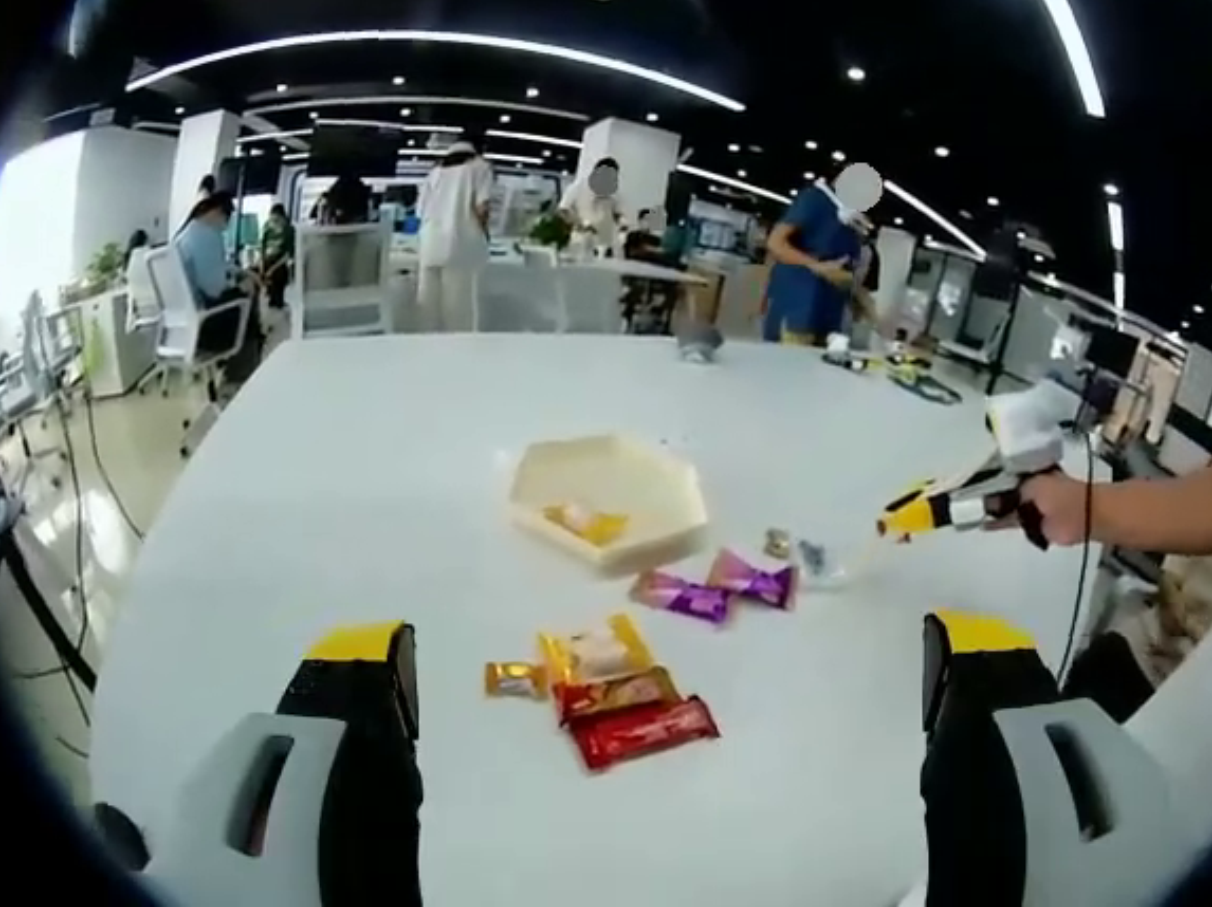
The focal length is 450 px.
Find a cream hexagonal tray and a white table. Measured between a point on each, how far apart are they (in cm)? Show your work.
Cream hexagonal tray: at (610, 474), depth: about 52.4 cm
White table: at (354, 506), depth: about 37.6 cm
Gap in the image plane: about 25.6 cm
Depth gap = 52.4 - 37.6 = 14.8 cm
Straight-line distance = sqrt(gap in the image plane^2 + depth gap^2) = sqrt(25.6^2 + 14.8^2) = 29.6 cm
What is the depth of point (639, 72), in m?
3.222
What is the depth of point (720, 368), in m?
1.052
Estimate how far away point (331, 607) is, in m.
0.261
